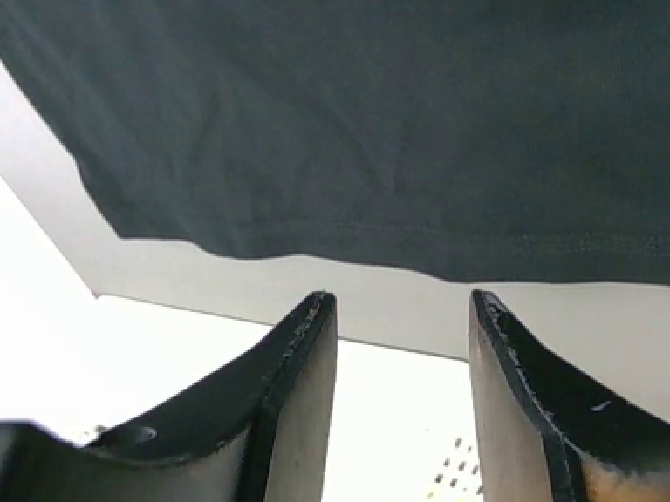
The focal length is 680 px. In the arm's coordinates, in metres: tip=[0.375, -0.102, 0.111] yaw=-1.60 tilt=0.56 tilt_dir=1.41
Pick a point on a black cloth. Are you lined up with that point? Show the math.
Black cloth: at (555, 42)
Spot straight below the gripper: (562, 103)
Offset right in the image ≈ -0.005 m
Offset up in the image ≈ 0.019 m
Image right, in the arm's axes = (cos(yaw), sin(yaw)) = (cos(-1.60), sin(-1.60)) = (-0.029, -1.000)
Image up, in the arm's axes = (-sin(yaw), cos(yaw)) = (1.000, -0.029)
Move = offset right · image right + offset up · image up = -0.005 · (-0.029, -1.000) + 0.019 · (1.000, -0.029) = (0.019, 0.004) m
Goal = tip + move = (0.375, -0.102) + (0.019, 0.004) = (0.394, -0.098) m
Distance to move = √(0.019² + 0.004²) = 0.019 m
Lined up (within 0.02 m)? 0.019 < 0.02, so yes
